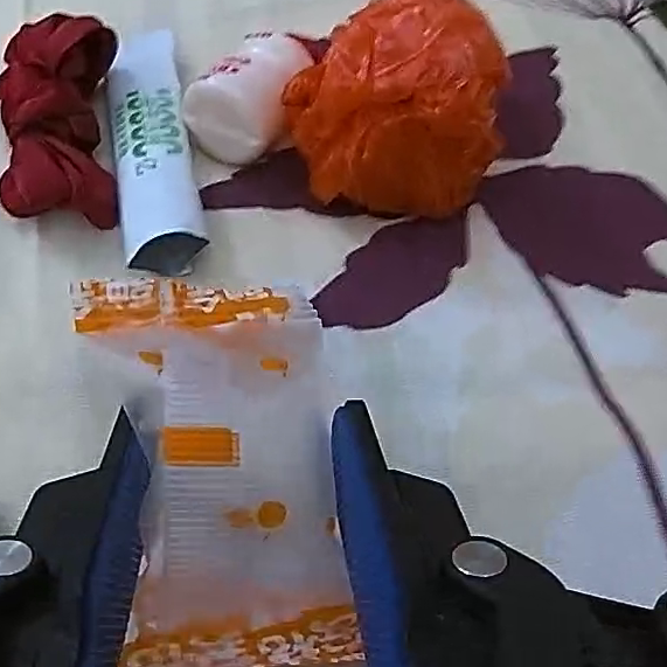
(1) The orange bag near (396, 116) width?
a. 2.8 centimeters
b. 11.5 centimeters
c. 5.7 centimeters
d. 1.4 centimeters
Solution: c.
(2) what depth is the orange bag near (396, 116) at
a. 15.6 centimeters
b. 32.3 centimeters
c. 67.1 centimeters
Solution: a.
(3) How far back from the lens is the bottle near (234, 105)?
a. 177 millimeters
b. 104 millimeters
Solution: a.
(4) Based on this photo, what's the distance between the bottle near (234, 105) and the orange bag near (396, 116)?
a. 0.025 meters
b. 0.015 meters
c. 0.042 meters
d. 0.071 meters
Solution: c.
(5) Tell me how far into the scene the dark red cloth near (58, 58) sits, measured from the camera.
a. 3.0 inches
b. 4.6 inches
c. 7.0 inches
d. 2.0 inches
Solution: c.
